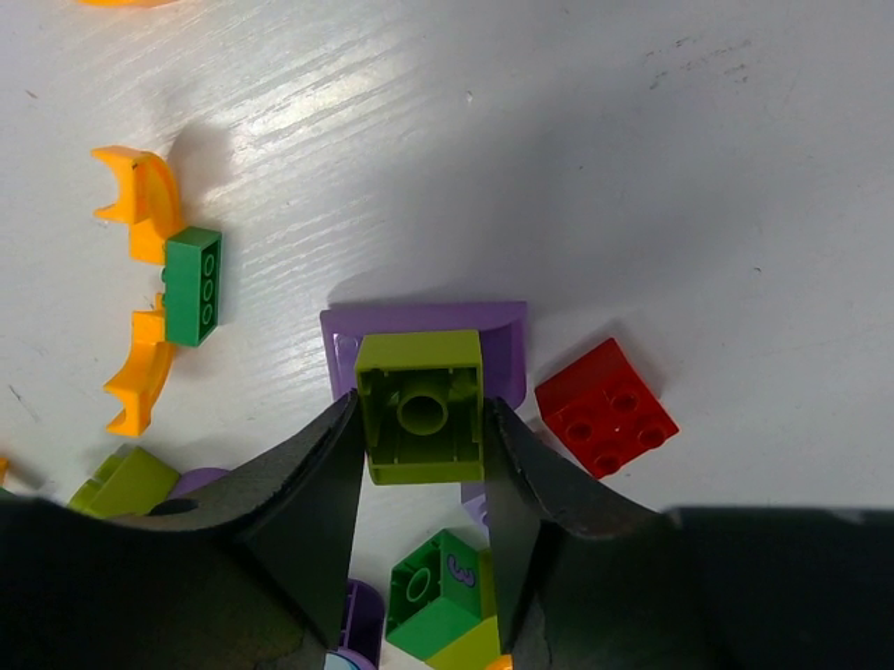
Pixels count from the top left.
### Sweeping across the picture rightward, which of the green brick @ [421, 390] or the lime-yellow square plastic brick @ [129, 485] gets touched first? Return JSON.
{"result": "the lime-yellow square plastic brick"}

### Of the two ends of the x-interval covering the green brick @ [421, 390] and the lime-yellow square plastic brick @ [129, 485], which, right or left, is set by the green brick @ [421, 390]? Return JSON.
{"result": "right"}

